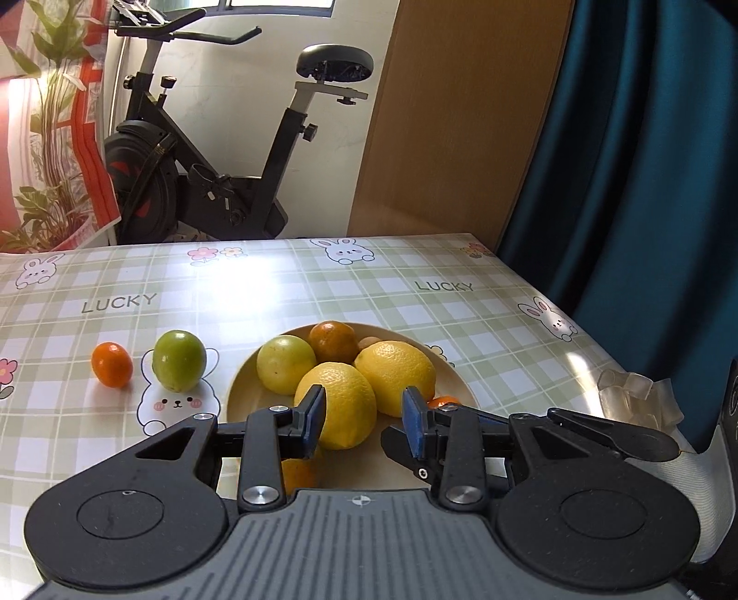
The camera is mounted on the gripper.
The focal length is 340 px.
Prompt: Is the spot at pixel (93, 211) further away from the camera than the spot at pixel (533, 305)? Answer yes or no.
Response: yes

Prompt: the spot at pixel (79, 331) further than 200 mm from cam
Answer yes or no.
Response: yes

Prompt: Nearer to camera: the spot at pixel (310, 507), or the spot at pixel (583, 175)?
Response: the spot at pixel (310, 507)

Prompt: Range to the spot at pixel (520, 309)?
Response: about 449 mm

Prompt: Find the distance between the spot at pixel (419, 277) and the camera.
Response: about 463 mm

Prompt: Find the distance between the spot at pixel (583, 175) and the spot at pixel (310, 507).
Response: about 646 mm

